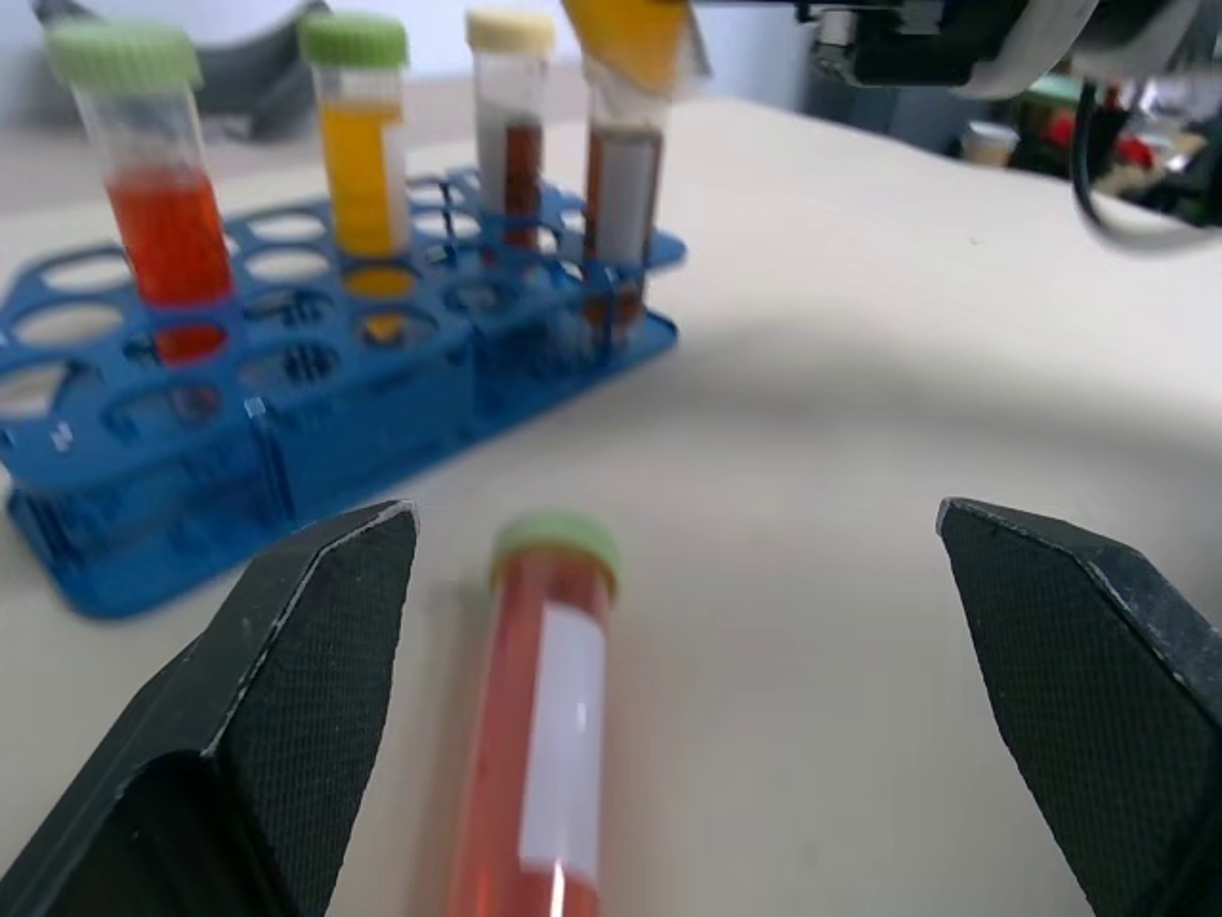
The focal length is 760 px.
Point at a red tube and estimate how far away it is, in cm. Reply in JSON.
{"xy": [527, 854], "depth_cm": 13.0}
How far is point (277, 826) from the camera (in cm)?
6.2
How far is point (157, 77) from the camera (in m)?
0.201
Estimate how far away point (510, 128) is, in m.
0.303
